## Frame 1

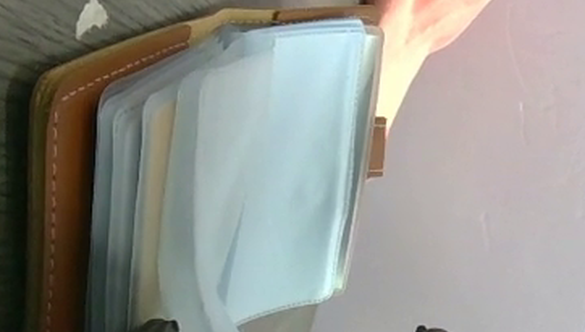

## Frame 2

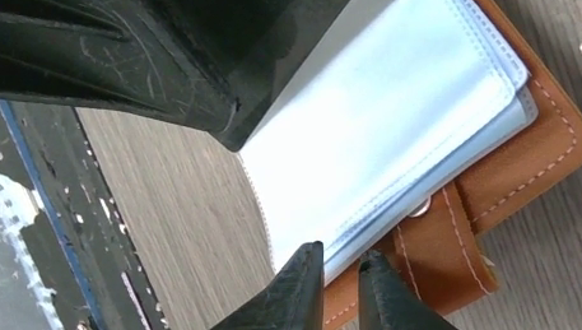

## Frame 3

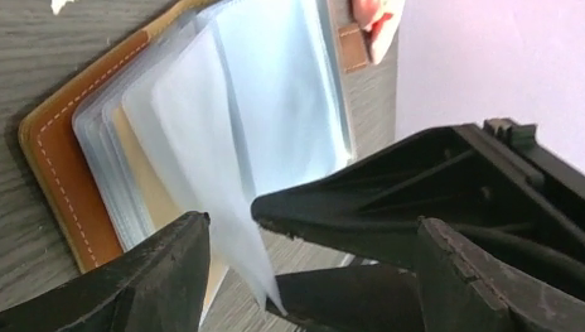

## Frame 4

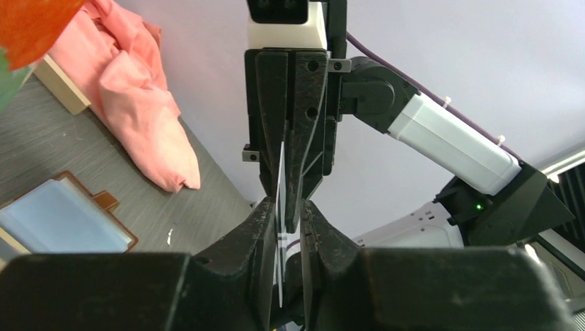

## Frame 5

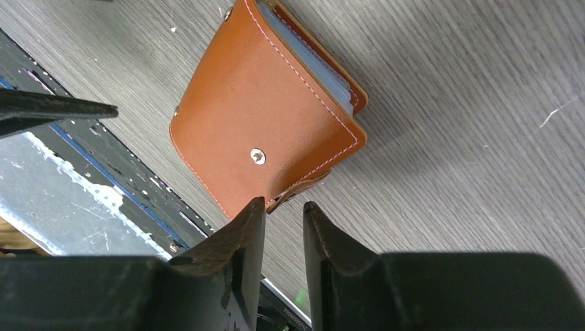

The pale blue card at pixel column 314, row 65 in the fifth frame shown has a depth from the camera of 119 mm.
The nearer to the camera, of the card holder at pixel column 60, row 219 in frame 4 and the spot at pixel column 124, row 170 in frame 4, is the card holder at pixel column 60, row 219 in frame 4.
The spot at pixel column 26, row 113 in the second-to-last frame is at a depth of 319 mm.
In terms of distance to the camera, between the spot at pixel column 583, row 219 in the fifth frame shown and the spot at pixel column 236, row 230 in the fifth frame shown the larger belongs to the spot at pixel column 583, row 219 in the fifth frame shown.
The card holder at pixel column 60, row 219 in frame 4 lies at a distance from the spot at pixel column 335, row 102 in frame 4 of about 267 mm.
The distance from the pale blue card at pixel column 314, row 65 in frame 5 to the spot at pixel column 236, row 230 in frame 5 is 70 mm.
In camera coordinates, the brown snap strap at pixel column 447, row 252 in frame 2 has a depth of 130 mm.
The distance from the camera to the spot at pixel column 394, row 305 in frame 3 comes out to 190 mm.
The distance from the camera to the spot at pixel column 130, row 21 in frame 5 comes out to 163 mm.
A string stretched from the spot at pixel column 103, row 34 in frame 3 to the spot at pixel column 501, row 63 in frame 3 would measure 549 mm.
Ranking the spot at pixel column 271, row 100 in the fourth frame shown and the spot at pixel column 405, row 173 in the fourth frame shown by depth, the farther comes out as the spot at pixel column 405, row 173 in the fourth frame shown.
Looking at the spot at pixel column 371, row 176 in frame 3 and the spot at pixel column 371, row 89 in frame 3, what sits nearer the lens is the spot at pixel column 371, row 176 in frame 3.
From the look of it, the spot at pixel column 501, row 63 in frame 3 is 614 mm from the camera.
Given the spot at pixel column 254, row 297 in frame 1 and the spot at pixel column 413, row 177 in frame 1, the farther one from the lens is the spot at pixel column 413, row 177 in frame 1.
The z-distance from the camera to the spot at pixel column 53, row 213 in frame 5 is 432 mm.
